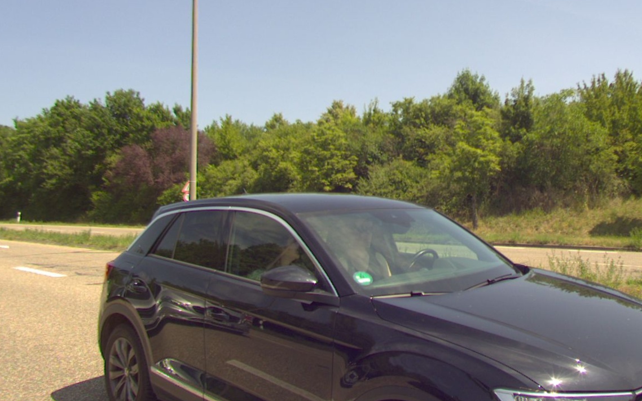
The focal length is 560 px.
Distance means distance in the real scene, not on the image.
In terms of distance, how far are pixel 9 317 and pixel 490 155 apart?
23411 mm

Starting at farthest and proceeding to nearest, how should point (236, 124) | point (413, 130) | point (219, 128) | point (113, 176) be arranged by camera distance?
point (236, 124)
point (113, 176)
point (219, 128)
point (413, 130)

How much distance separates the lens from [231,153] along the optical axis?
50111mm

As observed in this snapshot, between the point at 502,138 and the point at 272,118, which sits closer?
the point at 502,138

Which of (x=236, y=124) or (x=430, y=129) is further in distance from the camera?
(x=236, y=124)

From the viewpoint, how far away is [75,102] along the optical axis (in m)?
66.9

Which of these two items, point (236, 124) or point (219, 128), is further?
point (236, 124)

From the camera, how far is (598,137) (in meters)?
27.4

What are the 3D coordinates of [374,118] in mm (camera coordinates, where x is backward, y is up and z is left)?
(-41363, 5897, -3994)

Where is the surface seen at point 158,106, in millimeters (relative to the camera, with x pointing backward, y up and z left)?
(-53053, 8275, 14431)

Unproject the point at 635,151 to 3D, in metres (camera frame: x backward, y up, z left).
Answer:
(-28.18, 2.53, -16.79)

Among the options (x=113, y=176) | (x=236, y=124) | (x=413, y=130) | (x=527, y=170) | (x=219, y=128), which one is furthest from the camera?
(x=236, y=124)

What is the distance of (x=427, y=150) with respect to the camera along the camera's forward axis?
34.2m

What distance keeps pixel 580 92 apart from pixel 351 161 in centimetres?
1430

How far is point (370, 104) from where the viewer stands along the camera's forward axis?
41.3 meters

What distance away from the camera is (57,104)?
66.1 m

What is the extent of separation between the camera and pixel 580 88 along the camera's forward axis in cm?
3084

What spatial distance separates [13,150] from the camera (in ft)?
242

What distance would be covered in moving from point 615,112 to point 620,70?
3403 millimetres

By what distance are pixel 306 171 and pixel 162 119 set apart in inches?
918

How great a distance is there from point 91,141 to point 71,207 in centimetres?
1024

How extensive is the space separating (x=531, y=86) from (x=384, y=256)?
29.6 m

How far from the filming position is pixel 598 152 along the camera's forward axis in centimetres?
2787
